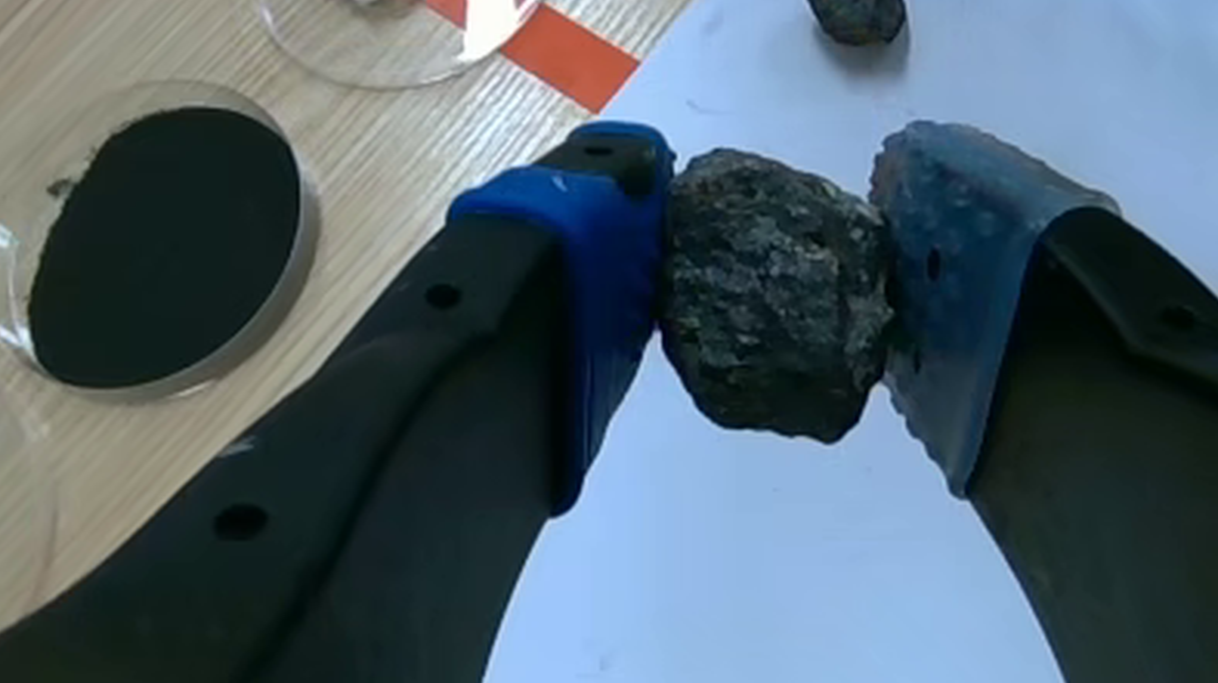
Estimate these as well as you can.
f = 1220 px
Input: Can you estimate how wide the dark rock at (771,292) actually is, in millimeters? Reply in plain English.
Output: The dark rock at (771,292) measures 25 mm across.
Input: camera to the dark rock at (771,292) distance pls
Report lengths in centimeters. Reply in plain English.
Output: The estimated depth of the dark rock at (771,292) from the camera is 13 cm.
